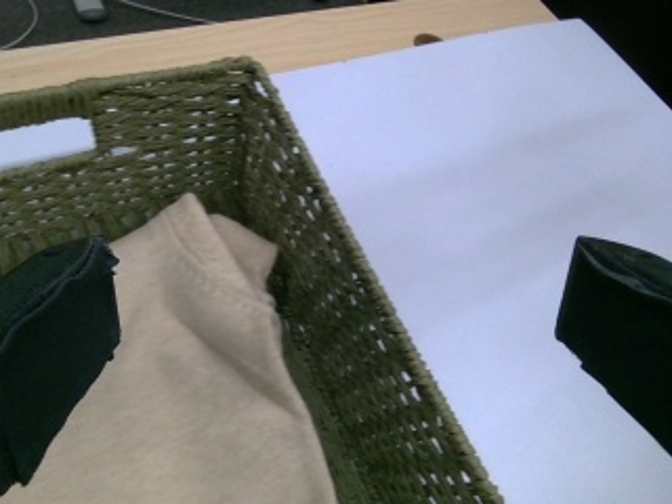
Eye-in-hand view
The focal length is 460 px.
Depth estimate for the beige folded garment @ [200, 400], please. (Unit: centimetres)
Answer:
21.8 centimeters.
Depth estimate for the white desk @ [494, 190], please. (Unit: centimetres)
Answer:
43.4 centimeters.
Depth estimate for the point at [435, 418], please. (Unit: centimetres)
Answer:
19.5 centimeters.
